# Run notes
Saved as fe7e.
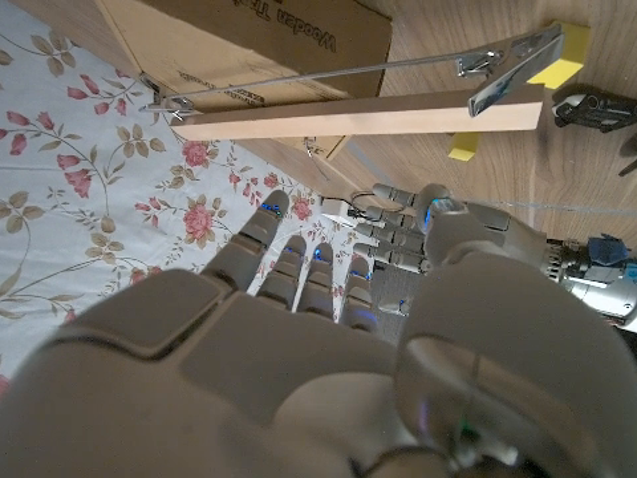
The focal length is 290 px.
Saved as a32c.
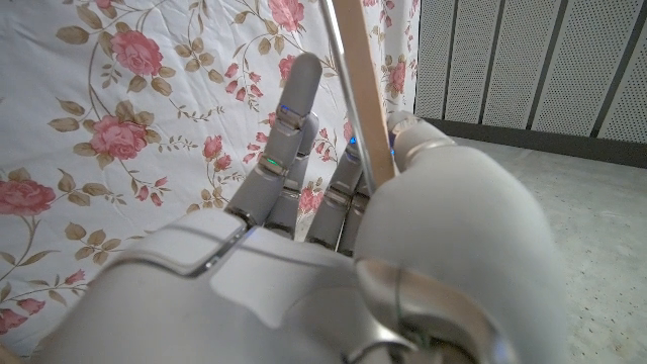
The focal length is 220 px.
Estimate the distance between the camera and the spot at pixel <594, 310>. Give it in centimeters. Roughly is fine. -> Around 41 cm
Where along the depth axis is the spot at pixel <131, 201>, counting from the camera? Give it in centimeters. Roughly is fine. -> Around 34 cm
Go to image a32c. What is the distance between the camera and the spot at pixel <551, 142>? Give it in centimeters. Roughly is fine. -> Around 96 cm
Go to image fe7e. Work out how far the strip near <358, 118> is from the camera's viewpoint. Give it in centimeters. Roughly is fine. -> Around 23 cm
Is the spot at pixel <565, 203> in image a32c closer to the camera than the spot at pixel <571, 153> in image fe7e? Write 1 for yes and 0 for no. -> 0
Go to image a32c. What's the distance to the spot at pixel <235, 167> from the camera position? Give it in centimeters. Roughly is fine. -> Around 42 cm
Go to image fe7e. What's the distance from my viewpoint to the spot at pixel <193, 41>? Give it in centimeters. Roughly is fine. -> Around 22 cm
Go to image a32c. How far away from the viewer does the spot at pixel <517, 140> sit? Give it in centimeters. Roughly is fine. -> Around 105 cm
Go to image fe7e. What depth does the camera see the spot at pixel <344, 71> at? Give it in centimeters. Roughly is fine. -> Around 21 cm
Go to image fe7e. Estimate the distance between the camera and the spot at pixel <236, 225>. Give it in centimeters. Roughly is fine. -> Around 65 cm
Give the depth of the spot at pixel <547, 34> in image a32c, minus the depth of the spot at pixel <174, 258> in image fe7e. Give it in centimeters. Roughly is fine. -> 31 cm
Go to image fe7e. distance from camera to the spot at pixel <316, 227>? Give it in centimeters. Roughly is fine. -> Around 87 cm
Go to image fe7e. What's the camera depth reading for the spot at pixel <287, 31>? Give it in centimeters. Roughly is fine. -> Around 22 cm
